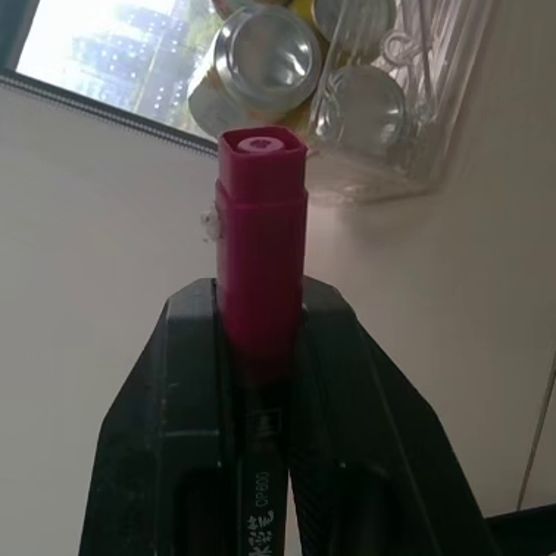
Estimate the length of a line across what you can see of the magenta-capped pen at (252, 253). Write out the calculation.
Real size ≈ 1.1 cm
Endpoints: (216, 253), (305, 253)
Apparent size = 305 - 216 = 89 px
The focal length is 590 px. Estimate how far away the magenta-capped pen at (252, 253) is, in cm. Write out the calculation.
Distance = focal length × real size / apparent size = 590 × 1.1 / 89 = 7.3 cm
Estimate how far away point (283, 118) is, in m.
0.319
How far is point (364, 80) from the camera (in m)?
0.296
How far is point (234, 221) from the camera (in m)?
0.071
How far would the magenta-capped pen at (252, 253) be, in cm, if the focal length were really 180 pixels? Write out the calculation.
Distance = focal length × real size / apparent size = 180 × 1.1 / 89 = 2.2 cm
